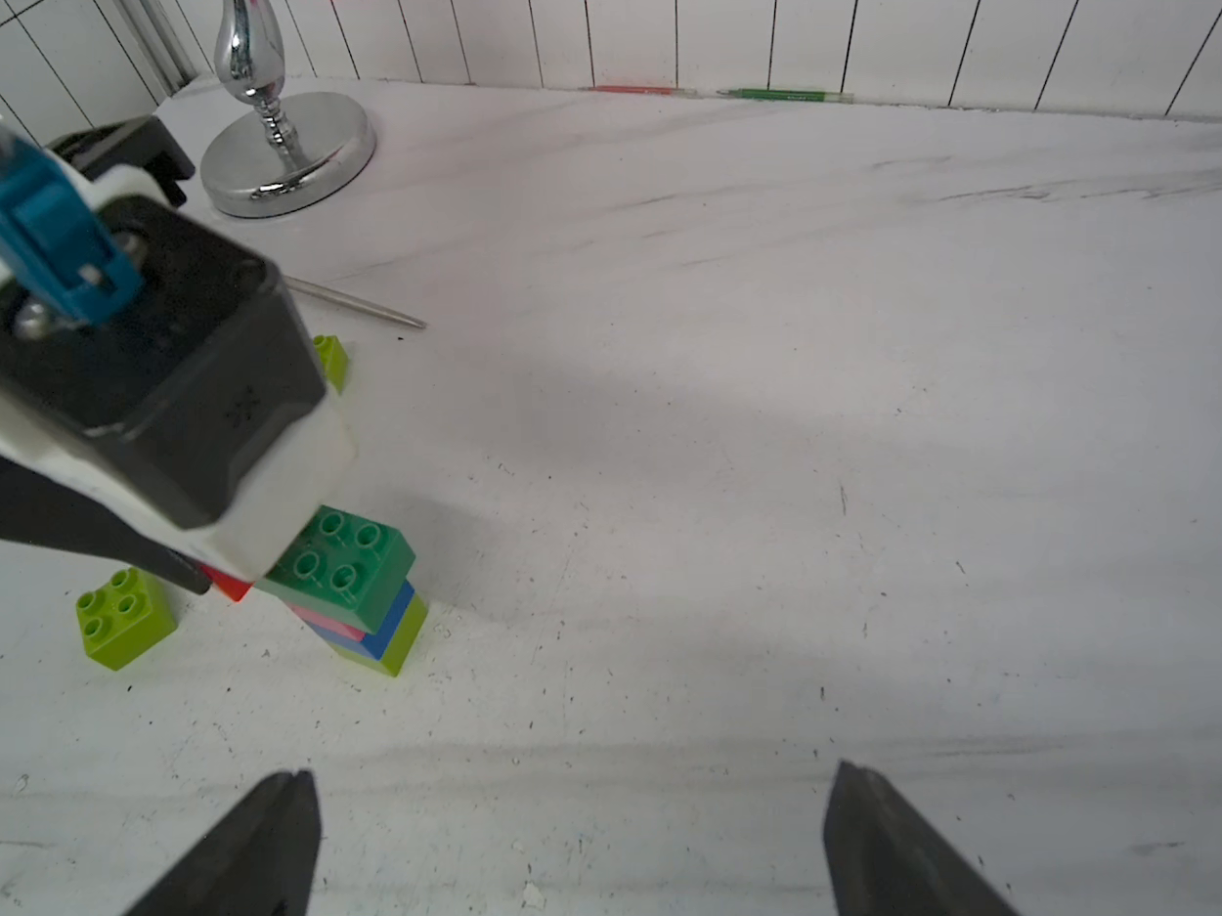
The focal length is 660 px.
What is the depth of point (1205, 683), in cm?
23.9
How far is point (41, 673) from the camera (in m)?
0.315
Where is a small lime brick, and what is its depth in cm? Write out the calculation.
Pixel: (121, 613)
Endpoints: (102, 586), (143, 651)
Size in the image = √((143 − 102)² + (651 − 586)²) = 77 px
Real size ≈ 3.6 cm
Distance = focal length × real size ÷ size in the image = 660 × 3.6 ÷ 77 = 30.9 cm
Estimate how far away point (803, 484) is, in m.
0.311
